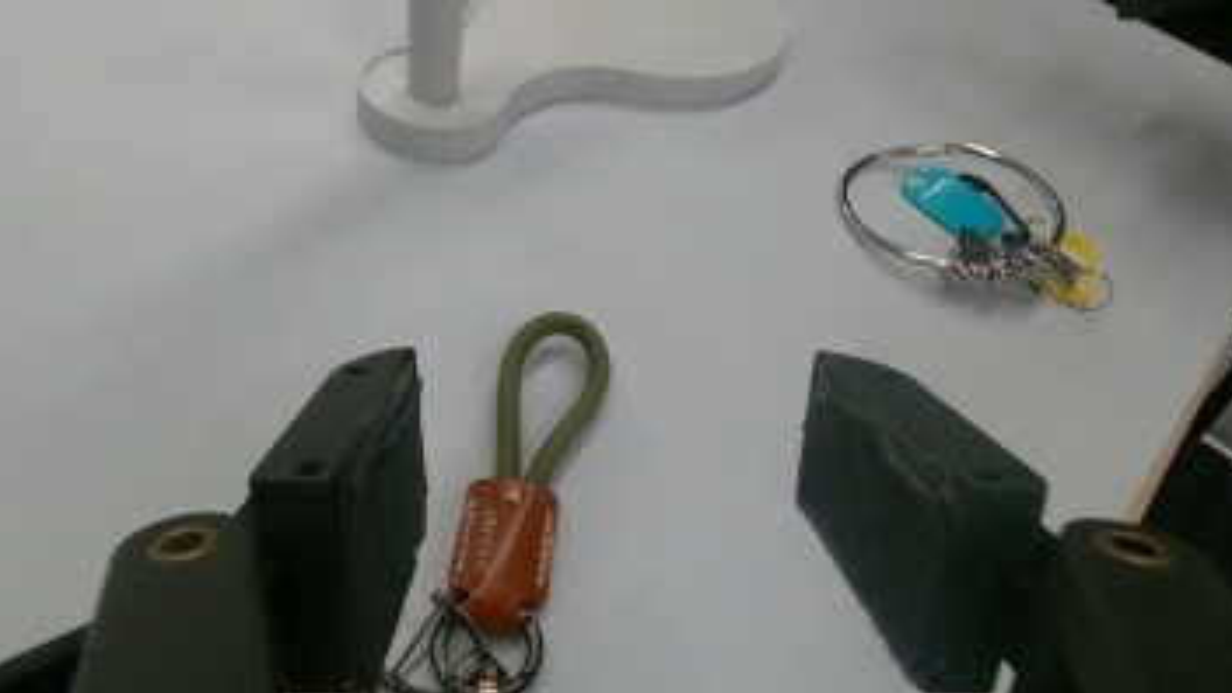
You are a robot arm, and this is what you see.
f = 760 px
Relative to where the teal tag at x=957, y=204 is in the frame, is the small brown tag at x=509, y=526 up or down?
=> down
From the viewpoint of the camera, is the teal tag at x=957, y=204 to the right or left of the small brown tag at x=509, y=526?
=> right
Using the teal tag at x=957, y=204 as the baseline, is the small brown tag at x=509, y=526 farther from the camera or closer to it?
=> closer
